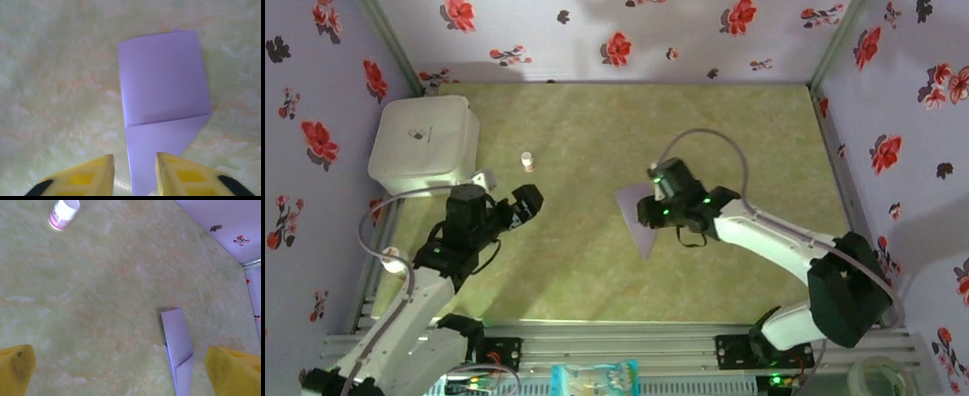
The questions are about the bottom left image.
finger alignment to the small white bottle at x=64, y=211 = Left: 3.0 inches and up: 1.9 inches.
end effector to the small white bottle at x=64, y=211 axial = 7.2 inches.
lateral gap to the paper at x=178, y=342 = Right: 4.6 inches.
